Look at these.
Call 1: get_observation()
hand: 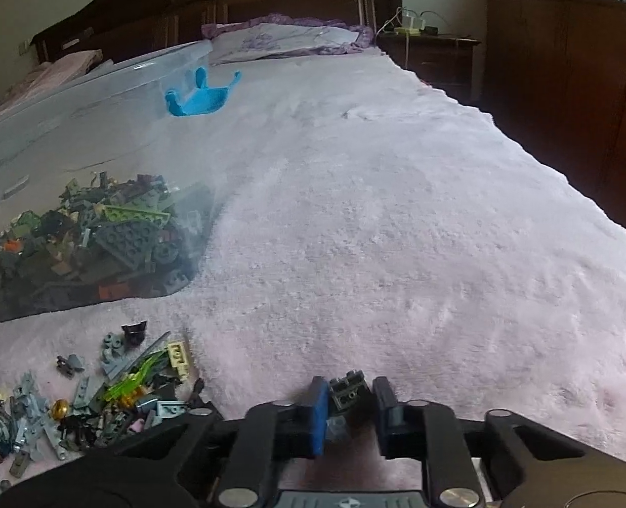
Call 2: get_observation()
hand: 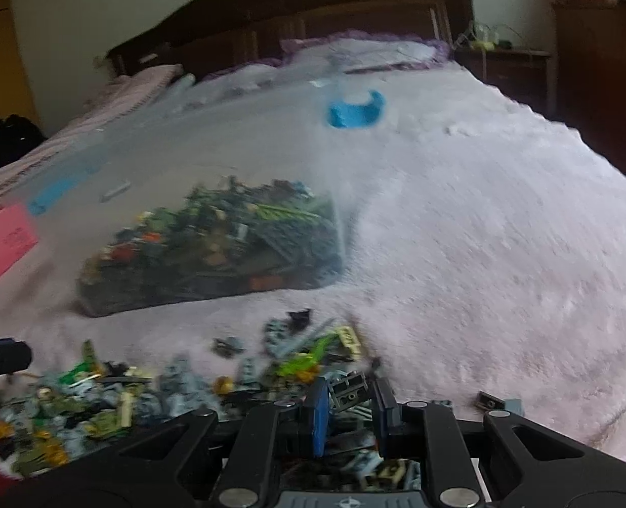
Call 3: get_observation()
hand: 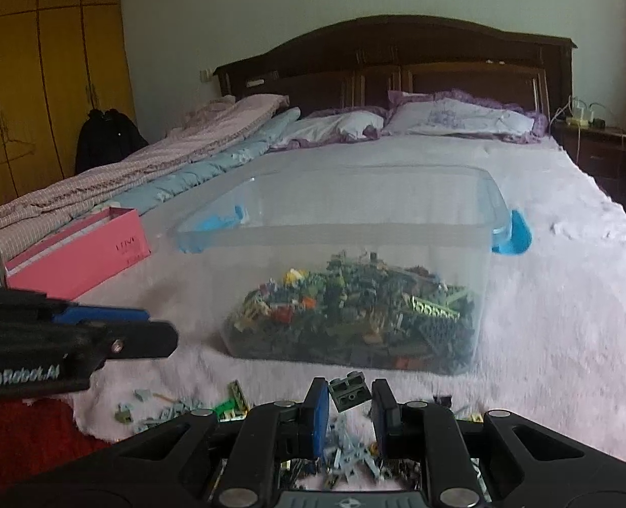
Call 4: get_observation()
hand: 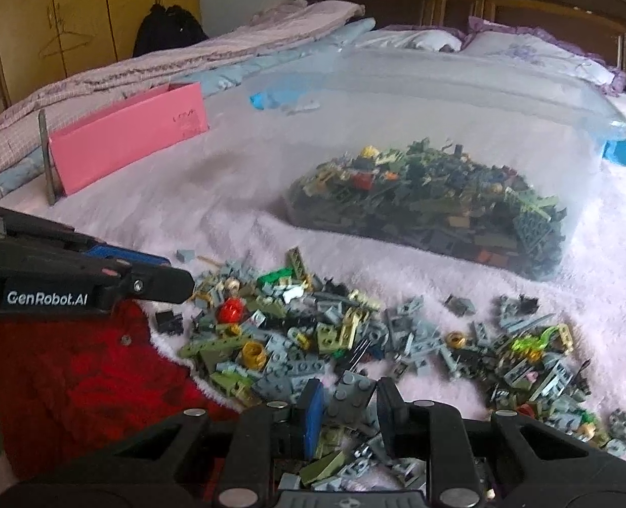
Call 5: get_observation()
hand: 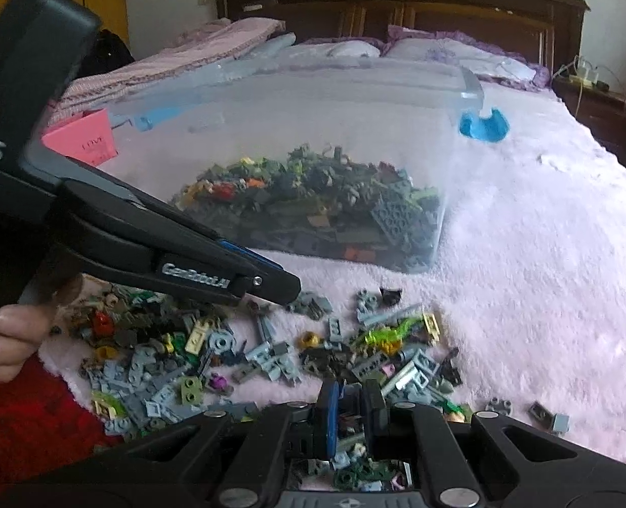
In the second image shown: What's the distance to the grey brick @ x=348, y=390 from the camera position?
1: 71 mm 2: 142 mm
2: 142 mm
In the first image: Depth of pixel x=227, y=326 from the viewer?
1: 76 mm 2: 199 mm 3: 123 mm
2: 199 mm
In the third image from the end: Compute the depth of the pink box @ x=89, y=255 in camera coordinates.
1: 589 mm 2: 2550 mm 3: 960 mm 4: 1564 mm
1: 589 mm
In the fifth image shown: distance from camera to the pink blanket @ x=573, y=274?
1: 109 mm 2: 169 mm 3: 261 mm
3: 261 mm
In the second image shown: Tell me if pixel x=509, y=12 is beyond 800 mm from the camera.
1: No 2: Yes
2: Yes
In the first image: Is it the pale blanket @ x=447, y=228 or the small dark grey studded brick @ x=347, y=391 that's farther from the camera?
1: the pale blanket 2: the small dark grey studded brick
1: the pale blanket
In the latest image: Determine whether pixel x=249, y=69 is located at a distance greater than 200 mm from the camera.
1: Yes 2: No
1: Yes
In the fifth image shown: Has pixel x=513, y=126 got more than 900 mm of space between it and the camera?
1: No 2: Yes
1: No
